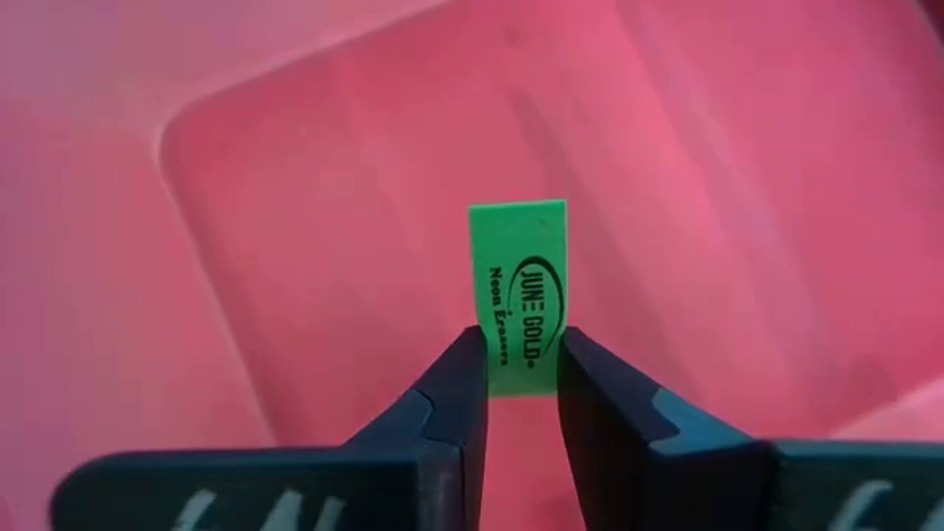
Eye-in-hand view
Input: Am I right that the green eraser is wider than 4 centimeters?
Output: No
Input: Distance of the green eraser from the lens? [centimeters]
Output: Around 9.2 centimeters.
